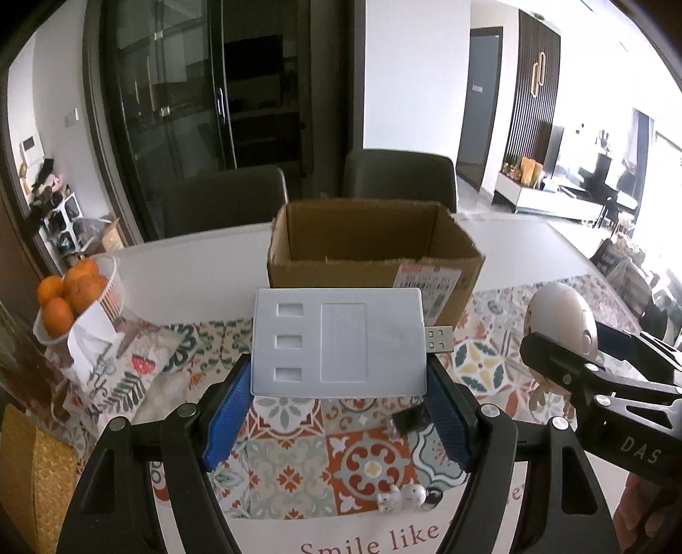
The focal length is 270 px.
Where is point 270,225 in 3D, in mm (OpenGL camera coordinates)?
(-168, 124, -611)

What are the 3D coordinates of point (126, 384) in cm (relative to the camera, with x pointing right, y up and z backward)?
(-28.5, -13.8, -24.2)

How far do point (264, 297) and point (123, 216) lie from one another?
1812mm

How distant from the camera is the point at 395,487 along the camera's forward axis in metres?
0.20

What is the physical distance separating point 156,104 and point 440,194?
1.53 m

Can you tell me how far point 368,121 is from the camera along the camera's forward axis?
47.78 inches

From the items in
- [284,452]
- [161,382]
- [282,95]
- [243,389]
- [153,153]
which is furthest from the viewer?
[282,95]

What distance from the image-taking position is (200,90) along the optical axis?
1.00m

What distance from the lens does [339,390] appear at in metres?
0.10

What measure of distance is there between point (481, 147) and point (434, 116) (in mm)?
2278

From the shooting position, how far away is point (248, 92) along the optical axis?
50.12 inches

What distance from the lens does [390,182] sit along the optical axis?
78.5cm

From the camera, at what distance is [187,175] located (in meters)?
1.32

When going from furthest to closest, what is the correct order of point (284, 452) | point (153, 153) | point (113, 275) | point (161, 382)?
point (153, 153) → point (113, 275) → point (161, 382) → point (284, 452)

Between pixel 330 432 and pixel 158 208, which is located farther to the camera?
pixel 158 208

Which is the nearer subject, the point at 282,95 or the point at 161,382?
the point at 161,382

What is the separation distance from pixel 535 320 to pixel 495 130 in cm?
305.6

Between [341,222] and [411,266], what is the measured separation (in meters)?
0.16

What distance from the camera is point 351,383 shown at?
0.10m

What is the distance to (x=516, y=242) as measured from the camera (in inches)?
23.04

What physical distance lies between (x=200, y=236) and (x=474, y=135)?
12.145 feet

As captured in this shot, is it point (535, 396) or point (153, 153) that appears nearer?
point (535, 396)

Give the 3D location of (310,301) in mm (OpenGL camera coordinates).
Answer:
(-13, -10, -114)
